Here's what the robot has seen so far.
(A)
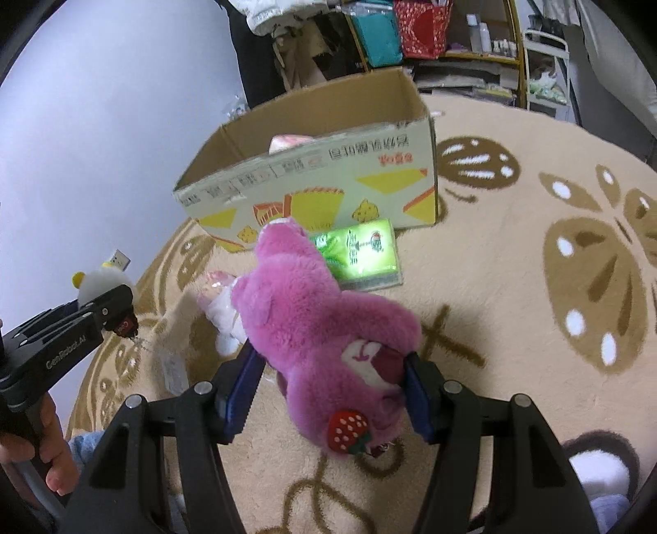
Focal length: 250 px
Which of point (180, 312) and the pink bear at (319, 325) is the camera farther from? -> point (180, 312)
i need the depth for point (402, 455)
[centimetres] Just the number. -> 13.3
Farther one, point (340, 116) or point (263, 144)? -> point (263, 144)
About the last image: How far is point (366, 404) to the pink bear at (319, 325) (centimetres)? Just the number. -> 3.4
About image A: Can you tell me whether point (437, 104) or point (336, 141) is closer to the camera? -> point (336, 141)
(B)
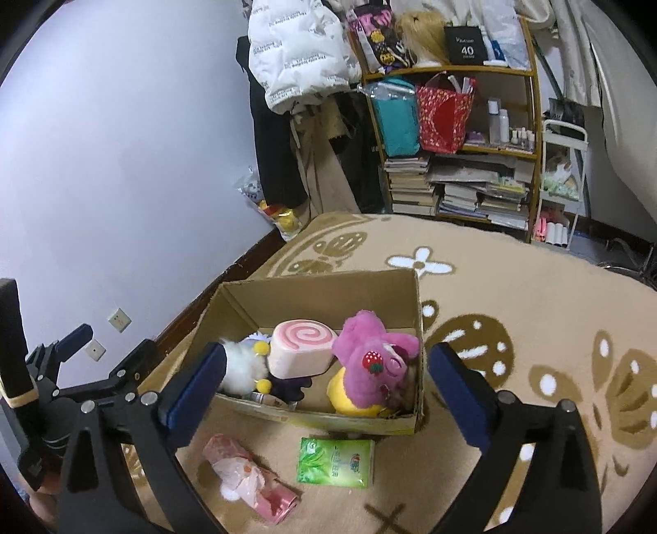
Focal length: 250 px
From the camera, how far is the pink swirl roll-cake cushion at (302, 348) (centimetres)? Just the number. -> 26.0
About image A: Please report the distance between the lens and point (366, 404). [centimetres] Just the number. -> 8.1
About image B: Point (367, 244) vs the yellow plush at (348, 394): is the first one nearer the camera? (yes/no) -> No.
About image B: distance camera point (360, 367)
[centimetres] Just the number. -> 18.3
